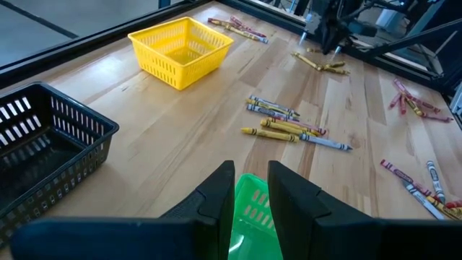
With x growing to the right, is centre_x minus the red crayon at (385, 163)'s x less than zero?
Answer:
Yes
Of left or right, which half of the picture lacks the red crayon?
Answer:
Left
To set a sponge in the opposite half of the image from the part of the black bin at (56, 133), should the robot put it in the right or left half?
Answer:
Right
